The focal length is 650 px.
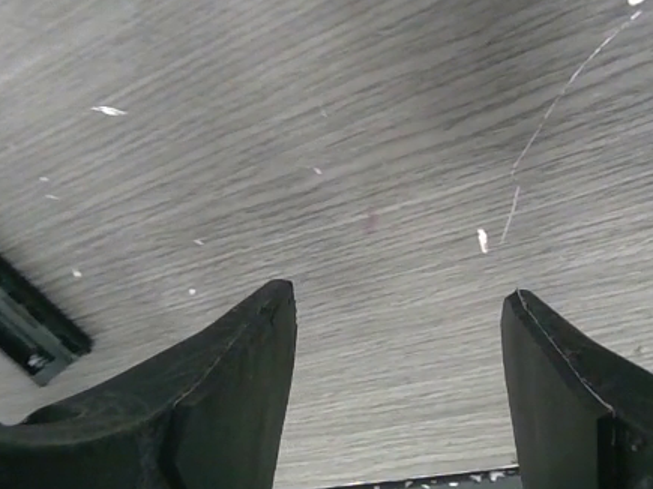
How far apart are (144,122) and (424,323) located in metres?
0.111

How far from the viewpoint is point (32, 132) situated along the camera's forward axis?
9.13 inches

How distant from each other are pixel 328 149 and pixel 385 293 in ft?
0.174

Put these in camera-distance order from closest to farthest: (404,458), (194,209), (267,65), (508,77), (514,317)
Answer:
(514,317) → (508,77) → (267,65) → (194,209) → (404,458)

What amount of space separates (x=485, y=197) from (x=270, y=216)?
0.233 ft

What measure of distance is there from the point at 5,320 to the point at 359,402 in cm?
14.4

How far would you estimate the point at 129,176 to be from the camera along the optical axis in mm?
228

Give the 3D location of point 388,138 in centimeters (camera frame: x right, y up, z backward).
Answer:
(1.8, 3.0, -18.5)

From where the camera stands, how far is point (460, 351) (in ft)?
0.716

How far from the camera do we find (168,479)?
74 mm

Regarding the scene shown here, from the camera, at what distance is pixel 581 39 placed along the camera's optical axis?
0.152 meters

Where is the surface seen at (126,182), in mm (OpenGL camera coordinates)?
(-67, 21, -229)

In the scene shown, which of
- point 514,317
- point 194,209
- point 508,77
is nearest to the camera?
point 514,317

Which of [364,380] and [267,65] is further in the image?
[364,380]

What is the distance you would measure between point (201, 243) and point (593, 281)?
0.131 m

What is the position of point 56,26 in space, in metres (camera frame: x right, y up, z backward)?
(-0.081, 0.066, -0.206)

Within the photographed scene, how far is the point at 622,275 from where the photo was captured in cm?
18.2

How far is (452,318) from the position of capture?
0.694 feet

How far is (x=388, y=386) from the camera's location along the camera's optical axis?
238 mm

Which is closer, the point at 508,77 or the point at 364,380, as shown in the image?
the point at 508,77

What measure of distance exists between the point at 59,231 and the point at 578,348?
0.684 ft

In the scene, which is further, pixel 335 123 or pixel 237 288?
pixel 237 288

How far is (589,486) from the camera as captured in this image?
0.243ft
